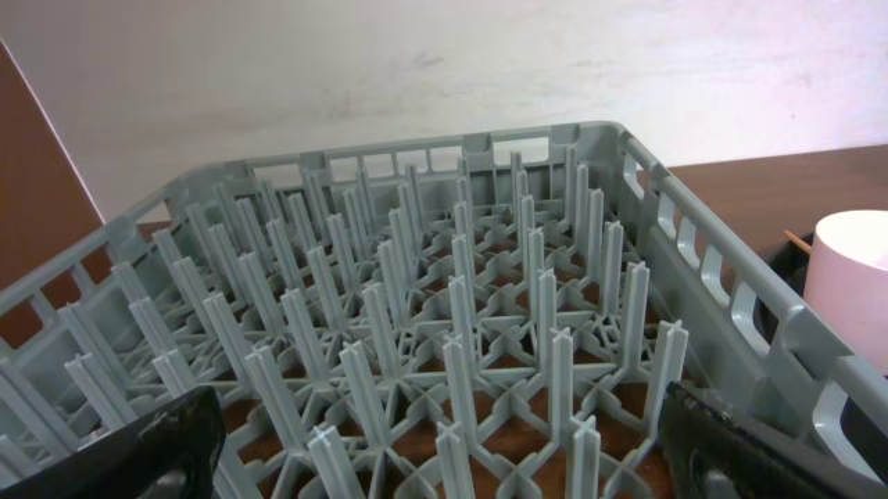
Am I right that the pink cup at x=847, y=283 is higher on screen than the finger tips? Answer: Yes.
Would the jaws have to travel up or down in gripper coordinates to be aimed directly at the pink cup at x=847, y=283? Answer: Go down.
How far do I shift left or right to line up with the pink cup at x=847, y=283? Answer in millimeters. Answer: Roughly 232 mm right.
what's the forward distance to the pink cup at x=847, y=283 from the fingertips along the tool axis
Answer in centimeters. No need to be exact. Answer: 15 cm in the pointing direction.
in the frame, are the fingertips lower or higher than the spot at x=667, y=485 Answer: The fingertips are higher in the frame.
